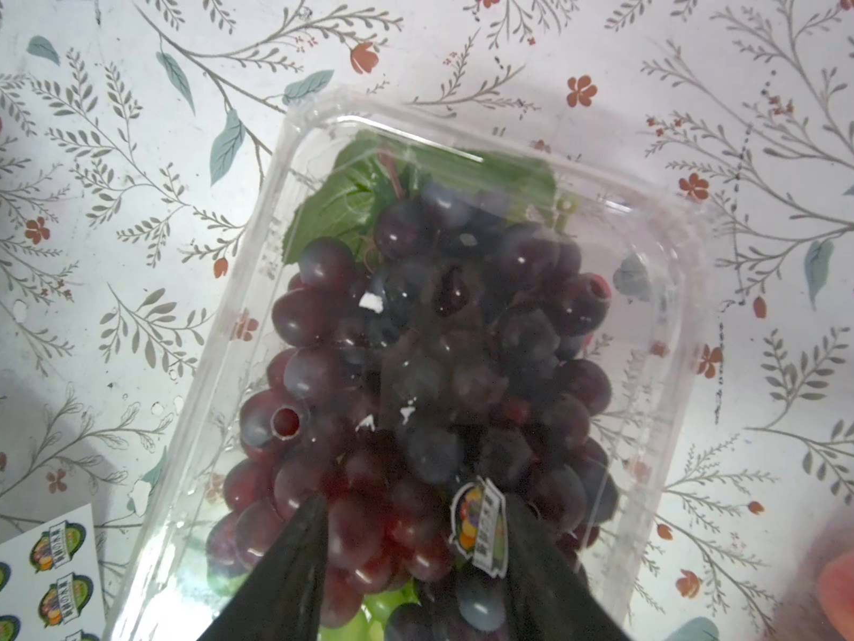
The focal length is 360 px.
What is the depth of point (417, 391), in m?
0.107
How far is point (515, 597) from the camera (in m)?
0.080
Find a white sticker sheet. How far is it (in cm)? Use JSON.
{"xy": [14, 576], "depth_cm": 18.8}
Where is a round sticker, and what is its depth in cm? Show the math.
Location: (476, 525)
Opposite edges: (478, 478), (478, 568)
Apparent size = 568 − 478 = 90 px
Physical size ≈ 2.7 cm
Depth = focal length × physical size / apparent size = 360 × 2.7 / 90 = 10.8 cm
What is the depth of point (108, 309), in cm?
19.5
